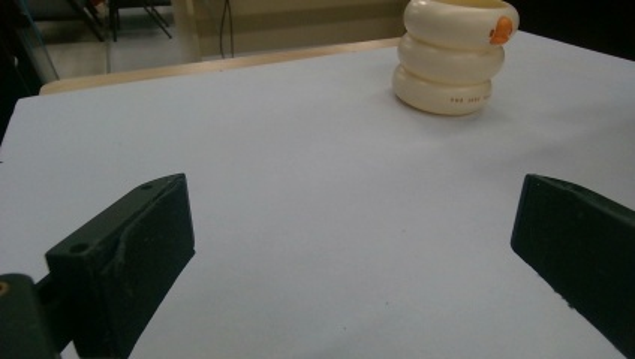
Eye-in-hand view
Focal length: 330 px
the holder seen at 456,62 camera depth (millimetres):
294
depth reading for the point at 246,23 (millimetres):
1447
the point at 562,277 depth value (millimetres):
80
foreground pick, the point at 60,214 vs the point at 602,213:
point at 602,213
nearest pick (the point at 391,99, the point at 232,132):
point at 232,132
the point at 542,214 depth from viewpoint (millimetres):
85
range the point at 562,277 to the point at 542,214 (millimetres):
16
